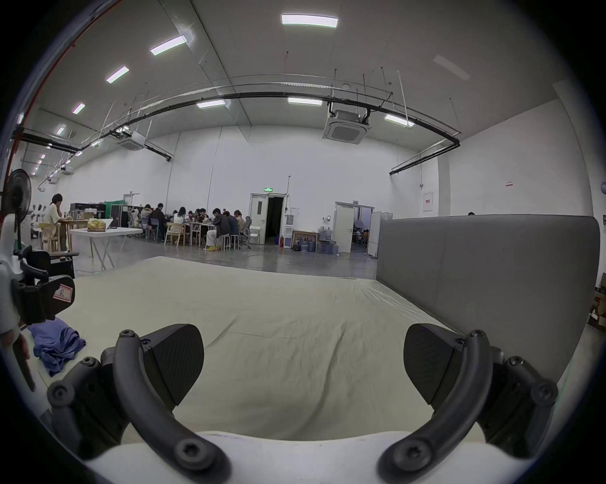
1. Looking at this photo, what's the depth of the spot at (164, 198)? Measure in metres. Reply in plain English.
Close to 6.83 m.
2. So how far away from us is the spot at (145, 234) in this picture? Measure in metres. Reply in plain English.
Approximately 4.57 m.
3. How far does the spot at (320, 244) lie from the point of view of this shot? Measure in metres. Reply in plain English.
Looks like 6.78 m.
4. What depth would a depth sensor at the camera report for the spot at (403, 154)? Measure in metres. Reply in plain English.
Looks like 7.27 m.
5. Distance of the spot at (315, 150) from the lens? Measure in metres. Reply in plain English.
Maybe 7.18 m.
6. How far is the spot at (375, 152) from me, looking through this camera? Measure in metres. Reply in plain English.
It's about 7.25 m away.
